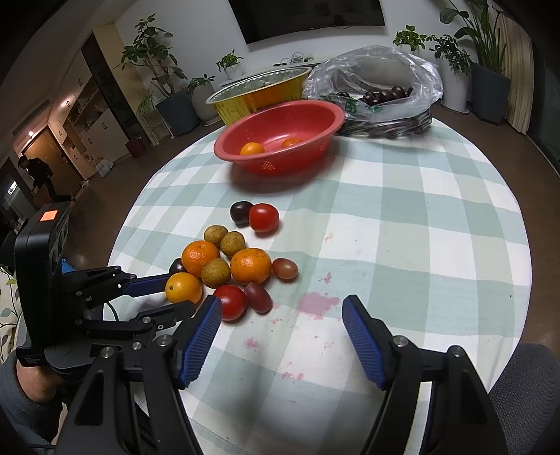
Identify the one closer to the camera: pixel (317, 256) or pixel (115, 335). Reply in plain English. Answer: That would be pixel (115, 335).
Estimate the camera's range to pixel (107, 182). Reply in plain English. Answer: 2493 mm, roughly.
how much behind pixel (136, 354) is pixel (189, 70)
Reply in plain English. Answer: Roughly 1562 mm.
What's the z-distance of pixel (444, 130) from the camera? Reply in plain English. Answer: Roughly 274 mm from the viewpoint.
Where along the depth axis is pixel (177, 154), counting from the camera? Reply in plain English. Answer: I'd say 1888 mm.
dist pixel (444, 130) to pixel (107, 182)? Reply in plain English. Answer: They're about 3870 mm apart.
